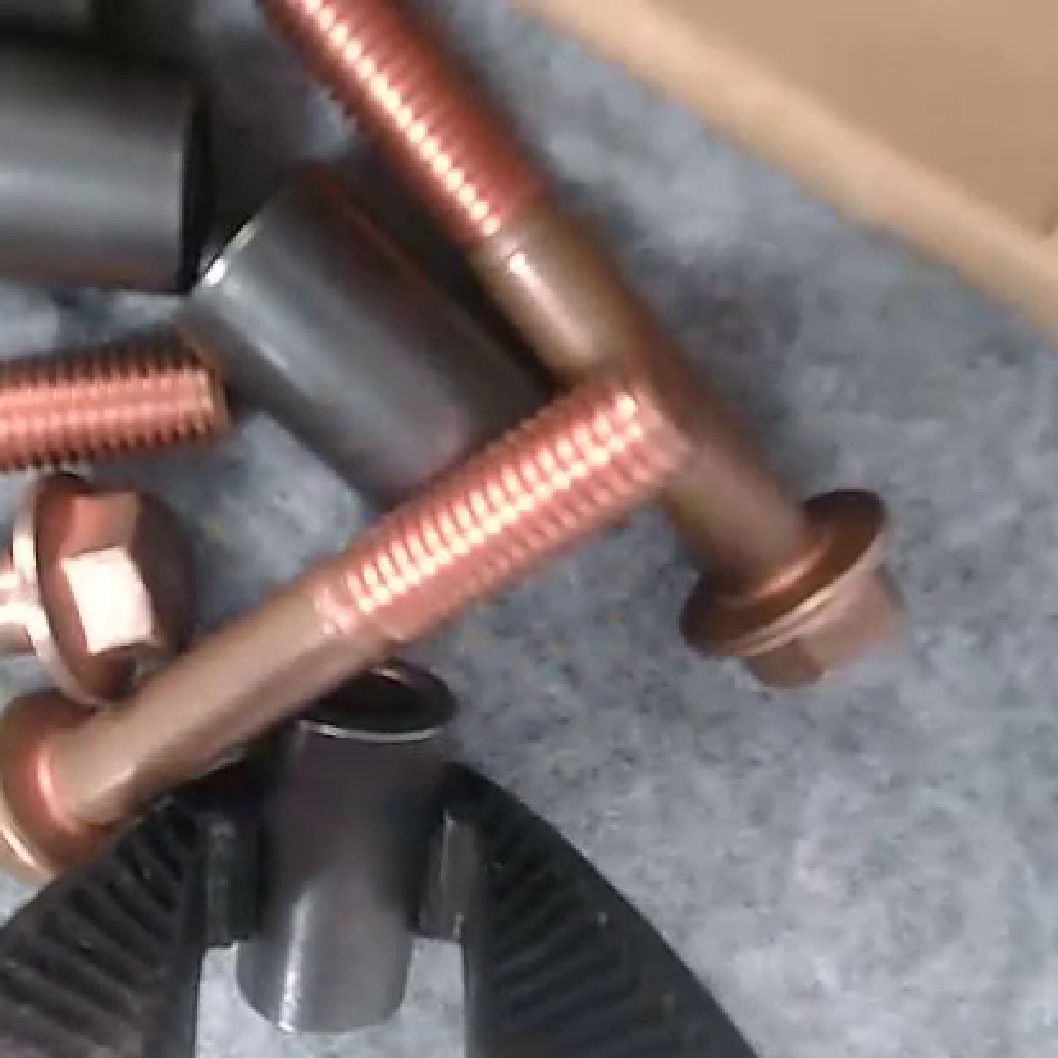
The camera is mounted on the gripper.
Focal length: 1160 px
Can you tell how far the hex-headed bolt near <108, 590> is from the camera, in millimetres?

~108 millimetres

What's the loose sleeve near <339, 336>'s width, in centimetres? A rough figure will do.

~2 centimetres

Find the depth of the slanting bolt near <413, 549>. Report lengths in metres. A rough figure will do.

~0.10 metres

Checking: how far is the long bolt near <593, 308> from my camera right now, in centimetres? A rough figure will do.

~10 centimetres

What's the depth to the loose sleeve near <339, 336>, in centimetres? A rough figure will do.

~10 centimetres

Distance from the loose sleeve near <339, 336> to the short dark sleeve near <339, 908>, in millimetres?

~55 millimetres

